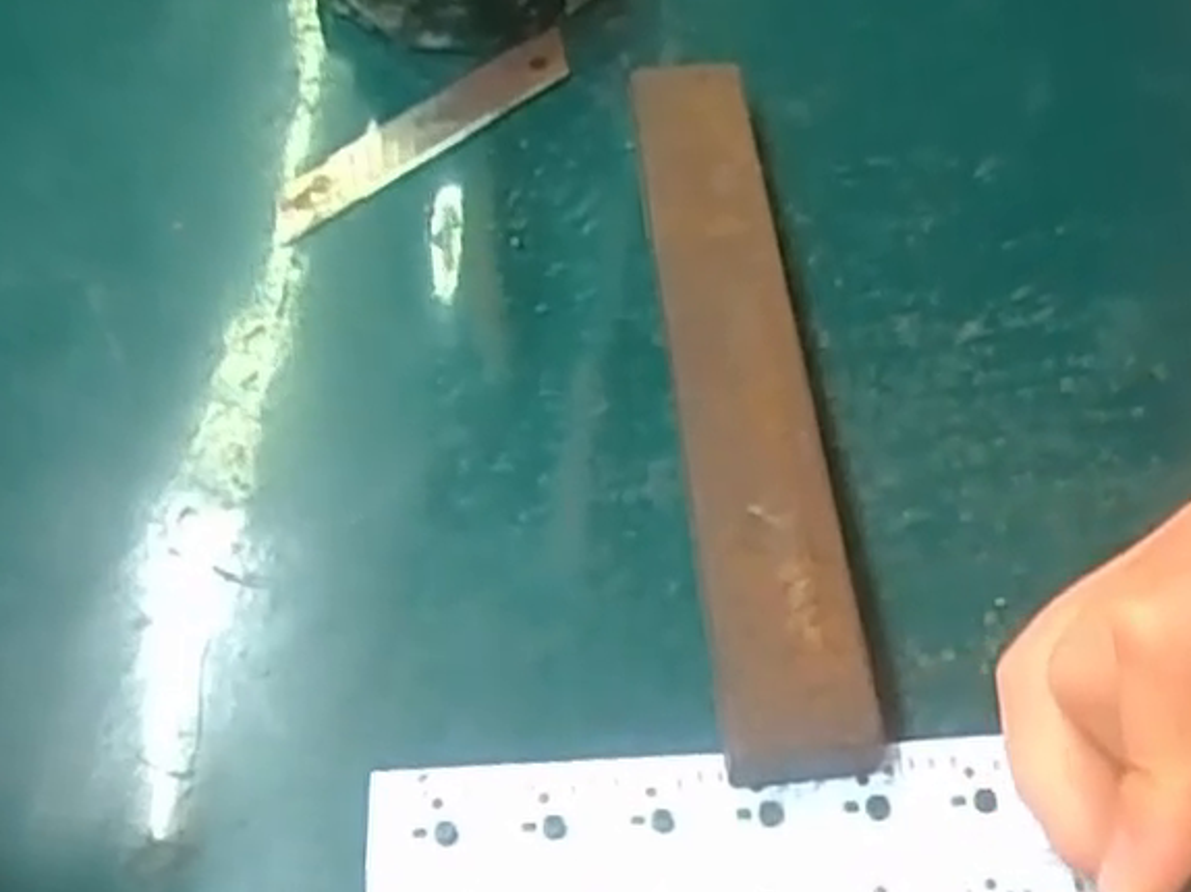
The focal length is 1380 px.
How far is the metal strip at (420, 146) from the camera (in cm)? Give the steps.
Opposite edges: (277, 219), (563, 47)
True span ≈ 9.1 cm
Span in pixels = √((563 − 277)² + (219 − 47)²) = 334 px
Depth = focal length × true span ÷ span in pixels = 1380 × 9.1 ÷ 334 = 37.6 cm
